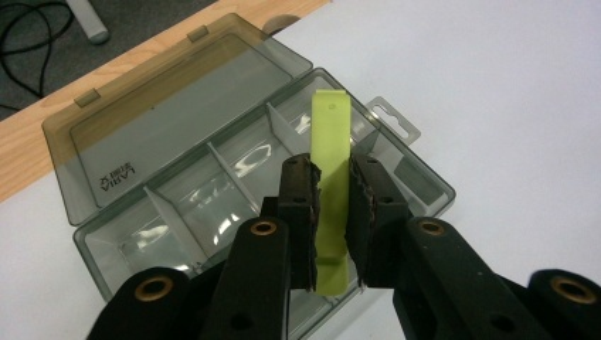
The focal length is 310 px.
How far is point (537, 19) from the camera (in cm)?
28.7
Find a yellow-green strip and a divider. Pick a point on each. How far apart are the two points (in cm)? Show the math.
Yellow-green strip: pixel (330, 149), depth: about 8.8 cm
Divider: pixel (231, 176), depth: about 19.5 cm
Difference in the image plane: about 5.3 cm
Depth difference = 19.5 - 8.8 = 10.7 cm
Straight-line distance = sqrt(difference in the image plane^2 + depth difference^2) = sqrt(5.3^2 + 10.7^2) = 11.9 cm
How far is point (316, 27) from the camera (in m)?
0.290
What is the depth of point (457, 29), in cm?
28.5
